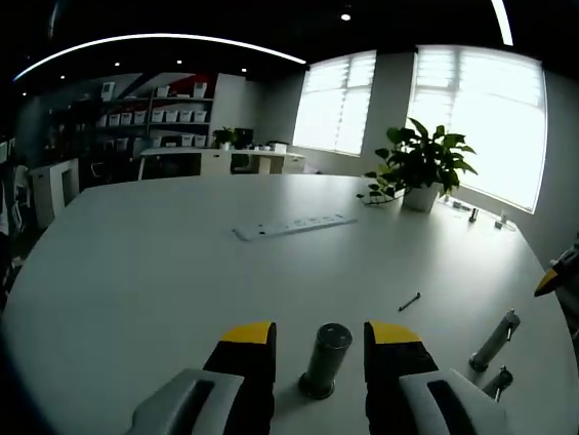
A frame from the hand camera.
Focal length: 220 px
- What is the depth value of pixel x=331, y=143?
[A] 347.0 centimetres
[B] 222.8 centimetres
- A
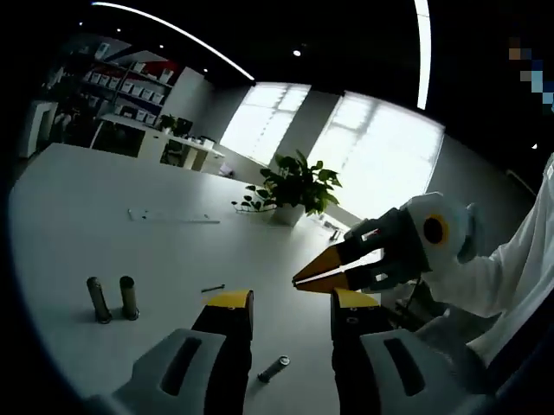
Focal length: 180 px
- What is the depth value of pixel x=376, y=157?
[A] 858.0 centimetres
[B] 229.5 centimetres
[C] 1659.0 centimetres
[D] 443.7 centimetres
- B
